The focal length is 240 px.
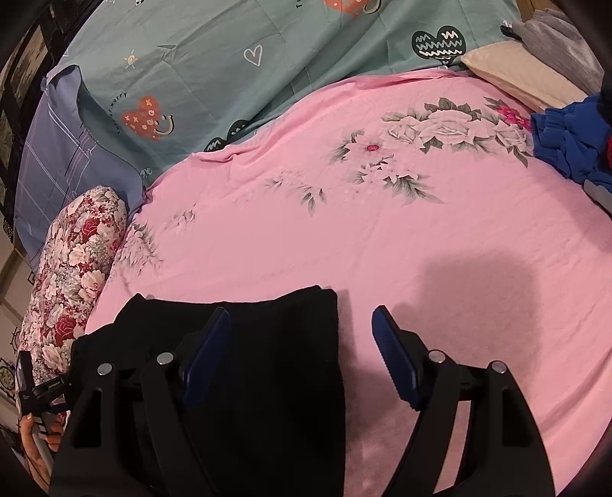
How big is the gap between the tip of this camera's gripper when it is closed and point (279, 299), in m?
0.068

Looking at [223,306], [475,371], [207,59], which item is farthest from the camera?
[207,59]

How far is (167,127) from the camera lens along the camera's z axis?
0.487m

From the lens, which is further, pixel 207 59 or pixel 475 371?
pixel 207 59

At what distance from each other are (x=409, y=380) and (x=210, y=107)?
0.605m

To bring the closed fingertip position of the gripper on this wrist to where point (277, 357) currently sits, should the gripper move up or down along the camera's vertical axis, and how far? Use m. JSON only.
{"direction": "down", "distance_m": 0.038}

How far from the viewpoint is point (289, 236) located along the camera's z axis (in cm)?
24.2

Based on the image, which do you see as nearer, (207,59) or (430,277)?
(430,277)

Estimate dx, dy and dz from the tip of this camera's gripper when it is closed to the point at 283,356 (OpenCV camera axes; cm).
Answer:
(-1.5, 3.7, 2.2)

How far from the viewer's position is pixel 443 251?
6.14 inches

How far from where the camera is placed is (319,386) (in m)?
0.130

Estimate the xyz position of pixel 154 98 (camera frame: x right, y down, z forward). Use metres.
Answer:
(-0.369, -0.374, 0.405)

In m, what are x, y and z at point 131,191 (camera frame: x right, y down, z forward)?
(-0.509, -0.171, 0.544)

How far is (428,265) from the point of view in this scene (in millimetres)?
156

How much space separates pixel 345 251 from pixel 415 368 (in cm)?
13.6

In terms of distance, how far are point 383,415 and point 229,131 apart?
1.871 ft

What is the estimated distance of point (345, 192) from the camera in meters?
0.246

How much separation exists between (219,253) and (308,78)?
1.337 ft

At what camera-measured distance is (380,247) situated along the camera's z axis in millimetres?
185

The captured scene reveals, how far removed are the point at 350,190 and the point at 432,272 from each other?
0.130 metres

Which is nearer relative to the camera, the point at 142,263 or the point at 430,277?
the point at 430,277

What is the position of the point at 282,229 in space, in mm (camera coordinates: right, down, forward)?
(-23, -22, 253)

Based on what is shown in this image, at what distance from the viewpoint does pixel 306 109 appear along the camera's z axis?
15.26 inches

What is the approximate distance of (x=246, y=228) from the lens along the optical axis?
0.282 metres

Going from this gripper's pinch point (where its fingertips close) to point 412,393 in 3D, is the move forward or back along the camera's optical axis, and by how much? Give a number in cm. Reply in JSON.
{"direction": "back", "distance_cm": 6.5}

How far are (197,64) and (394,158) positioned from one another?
0.473 meters

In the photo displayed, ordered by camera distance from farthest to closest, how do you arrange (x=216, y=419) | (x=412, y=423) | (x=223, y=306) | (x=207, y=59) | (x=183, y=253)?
1. (x=207, y=59)
2. (x=183, y=253)
3. (x=223, y=306)
4. (x=216, y=419)
5. (x=412, y=423)
